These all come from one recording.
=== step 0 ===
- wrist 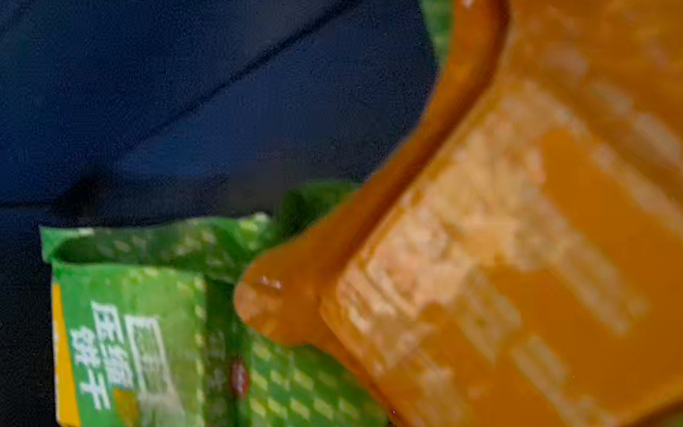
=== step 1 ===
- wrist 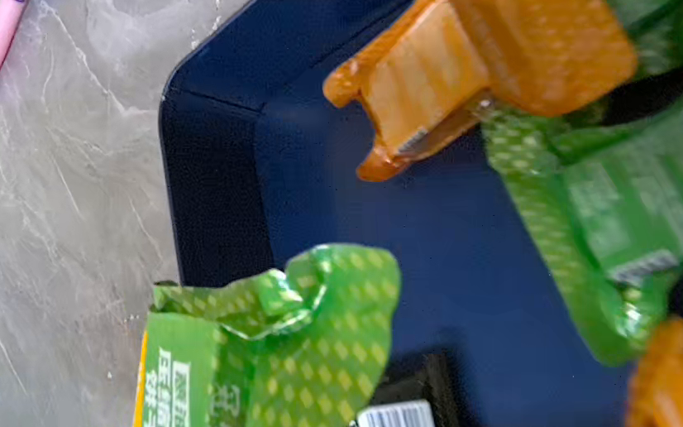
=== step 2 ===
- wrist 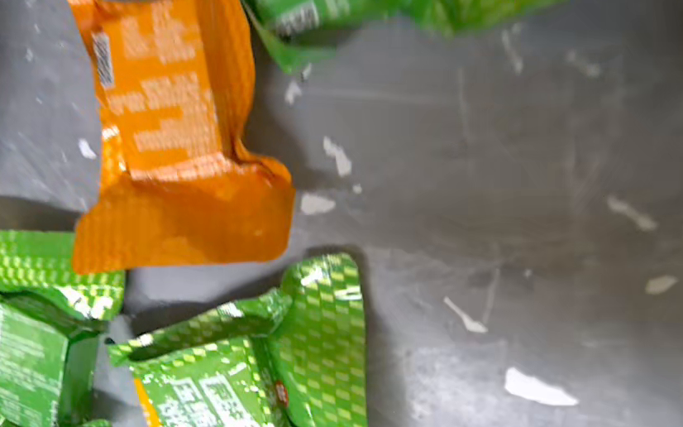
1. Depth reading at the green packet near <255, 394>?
~15.1 cm.
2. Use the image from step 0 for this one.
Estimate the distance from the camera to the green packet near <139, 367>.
~9.7 cm.
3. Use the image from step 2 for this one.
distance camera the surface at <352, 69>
~15.4 cm.
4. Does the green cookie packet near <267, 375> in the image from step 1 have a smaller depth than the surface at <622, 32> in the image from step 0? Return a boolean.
False
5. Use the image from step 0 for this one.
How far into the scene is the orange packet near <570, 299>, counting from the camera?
~6.5 cm.
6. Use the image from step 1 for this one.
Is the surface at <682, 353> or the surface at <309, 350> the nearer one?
The surface at <309, 350>.
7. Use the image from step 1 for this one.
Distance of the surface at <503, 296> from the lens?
~19.7 cm.
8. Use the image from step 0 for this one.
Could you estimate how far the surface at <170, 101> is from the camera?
~10.7 cm.
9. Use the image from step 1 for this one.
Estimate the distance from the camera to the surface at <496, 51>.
~18.3 cm.
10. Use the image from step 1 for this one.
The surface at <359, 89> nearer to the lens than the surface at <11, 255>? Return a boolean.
True
